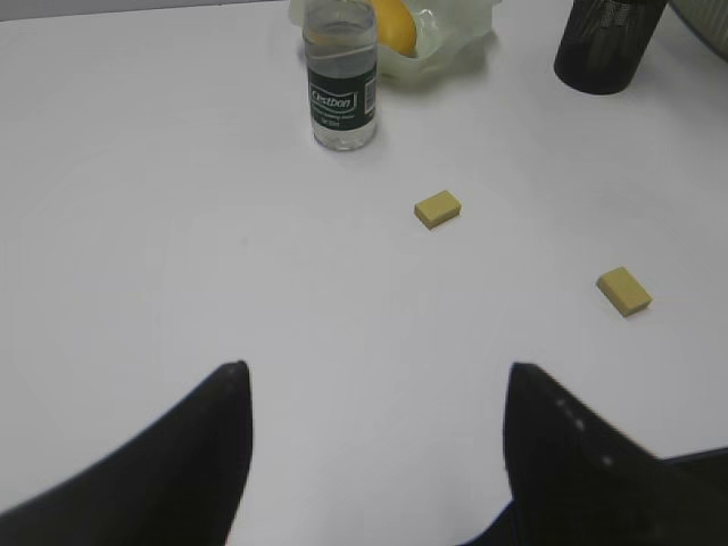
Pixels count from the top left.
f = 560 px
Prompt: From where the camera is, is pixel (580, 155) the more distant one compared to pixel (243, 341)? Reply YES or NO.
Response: YES

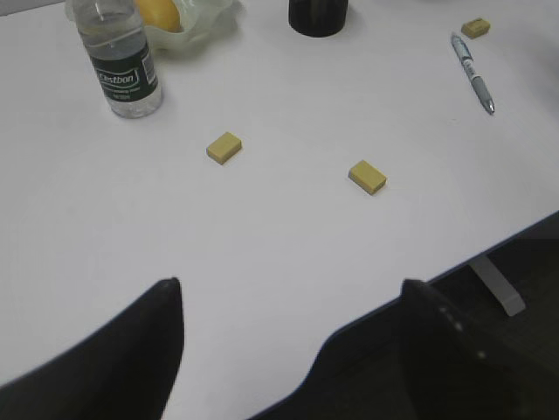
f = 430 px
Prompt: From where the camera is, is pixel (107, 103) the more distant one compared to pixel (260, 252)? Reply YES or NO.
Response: YES

